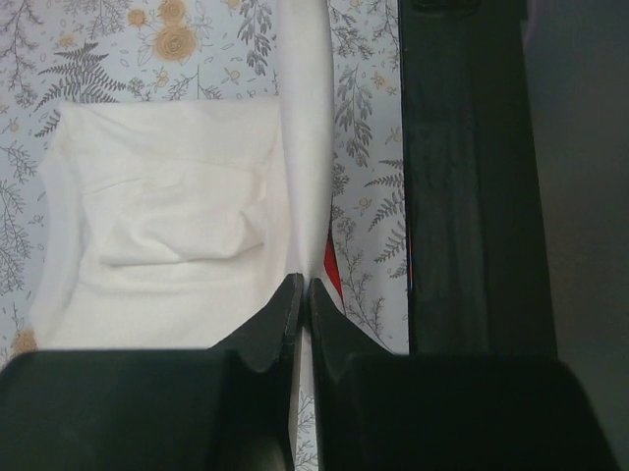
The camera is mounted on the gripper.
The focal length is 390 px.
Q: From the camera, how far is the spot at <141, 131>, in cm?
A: Roughly 38.7 centimetres.
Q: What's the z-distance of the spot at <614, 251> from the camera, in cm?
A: Its depth is about 34.1 centimetres.
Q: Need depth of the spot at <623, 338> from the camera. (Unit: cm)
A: The depth is 32.7 centimetres.
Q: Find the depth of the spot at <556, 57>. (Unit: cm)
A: That's 38.0 centimetres.
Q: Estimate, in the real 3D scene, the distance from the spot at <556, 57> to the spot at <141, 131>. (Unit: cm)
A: I get 42.4 centimetres.
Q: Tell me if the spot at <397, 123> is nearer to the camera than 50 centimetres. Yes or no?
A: yes
